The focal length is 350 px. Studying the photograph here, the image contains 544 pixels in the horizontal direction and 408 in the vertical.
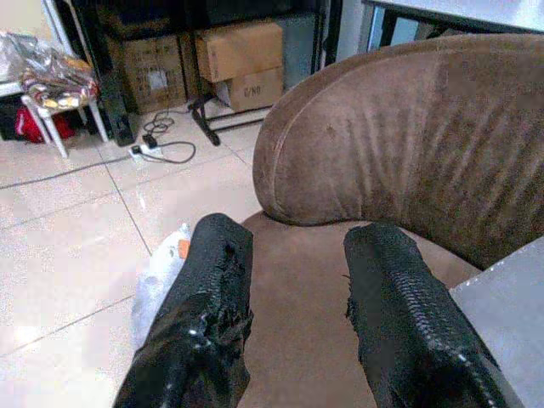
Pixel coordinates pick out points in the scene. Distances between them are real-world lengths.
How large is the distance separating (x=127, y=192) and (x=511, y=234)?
132.9 centimetres

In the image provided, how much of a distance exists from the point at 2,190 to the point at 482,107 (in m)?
1.75

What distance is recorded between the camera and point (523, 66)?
571 millimetres

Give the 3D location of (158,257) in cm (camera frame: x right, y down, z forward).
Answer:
(-22.4, 10.9, 67.3)

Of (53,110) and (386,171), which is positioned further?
(53,110)

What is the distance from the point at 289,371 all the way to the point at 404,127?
47.2 centimetres

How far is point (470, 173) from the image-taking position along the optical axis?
2.017ft

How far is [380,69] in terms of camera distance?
2.132 feet

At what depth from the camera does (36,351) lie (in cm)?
93.3

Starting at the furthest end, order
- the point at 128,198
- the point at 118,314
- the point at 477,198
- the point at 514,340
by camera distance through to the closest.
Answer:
the point at 128,198, the point at 118,314, the point at 477,198, the point at 514,340

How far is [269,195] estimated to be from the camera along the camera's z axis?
2.290 ft

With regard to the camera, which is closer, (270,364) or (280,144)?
(270,364)

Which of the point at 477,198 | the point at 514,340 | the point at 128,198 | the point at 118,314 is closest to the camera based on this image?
the point at 514,340

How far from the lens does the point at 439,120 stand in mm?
631

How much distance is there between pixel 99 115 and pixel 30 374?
1.19 metres

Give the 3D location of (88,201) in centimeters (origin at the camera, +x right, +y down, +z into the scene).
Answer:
(-75.0, -0.2, 139.5)

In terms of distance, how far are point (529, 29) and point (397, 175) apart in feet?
1.23

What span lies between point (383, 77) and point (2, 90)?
1.82 meters

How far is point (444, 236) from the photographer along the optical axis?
0.68 meters

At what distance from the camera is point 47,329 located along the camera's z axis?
0.98 metres

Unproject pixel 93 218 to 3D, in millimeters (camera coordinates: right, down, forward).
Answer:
(-690, 60, 1321)

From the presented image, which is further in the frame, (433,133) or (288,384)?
(433,133)

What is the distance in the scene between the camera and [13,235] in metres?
1.26
